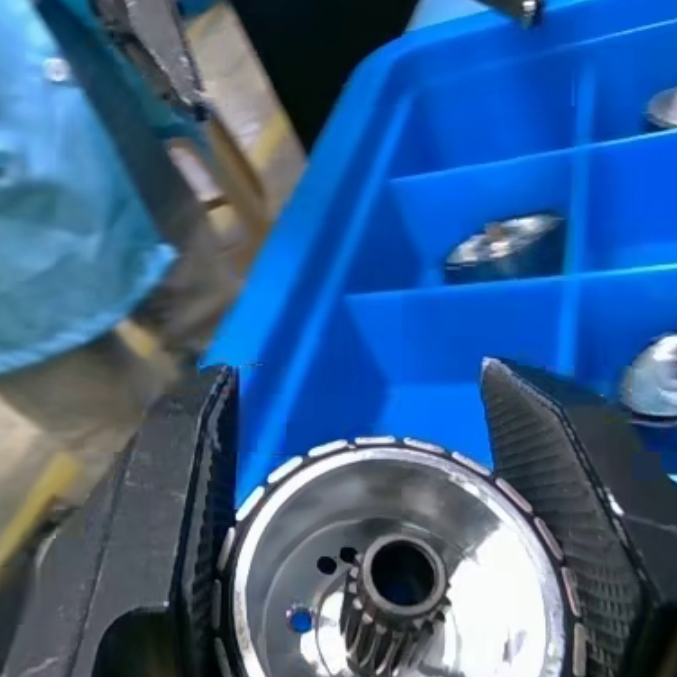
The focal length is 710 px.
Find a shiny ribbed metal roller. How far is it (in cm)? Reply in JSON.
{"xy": [397, 591], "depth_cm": 7.3}
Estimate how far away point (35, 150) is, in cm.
65.1
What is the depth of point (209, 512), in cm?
7.2
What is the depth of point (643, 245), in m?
0.186
